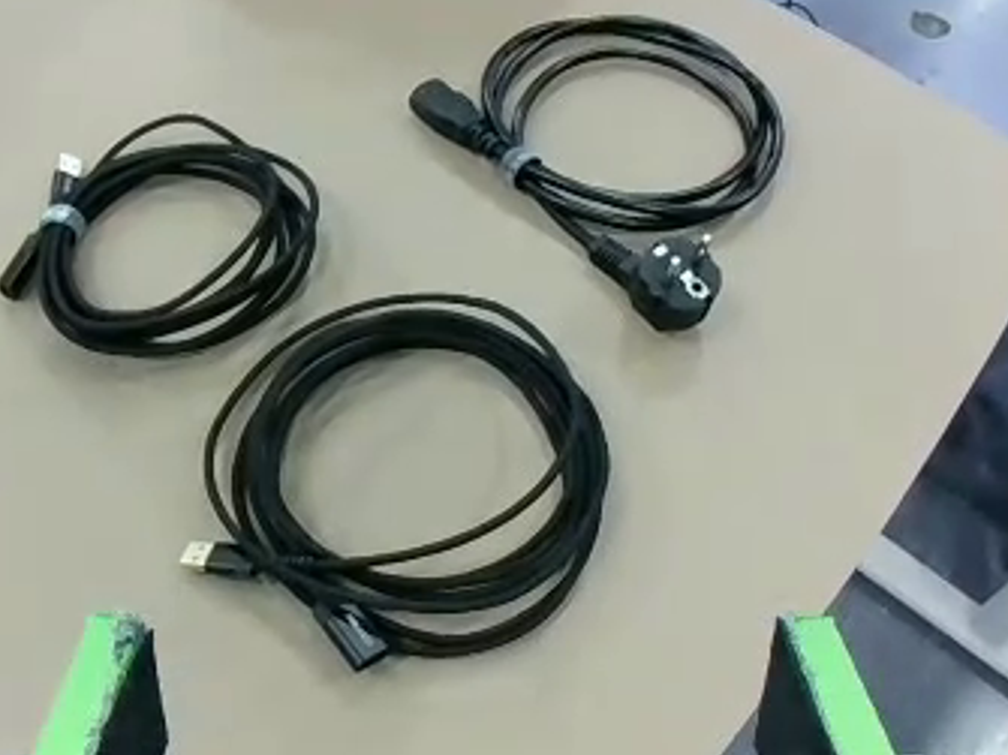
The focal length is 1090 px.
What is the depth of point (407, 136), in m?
0.549
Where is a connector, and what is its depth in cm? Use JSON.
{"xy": [672, 284], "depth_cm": 45.6}
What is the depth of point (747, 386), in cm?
46.8
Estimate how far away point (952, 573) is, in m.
1.283
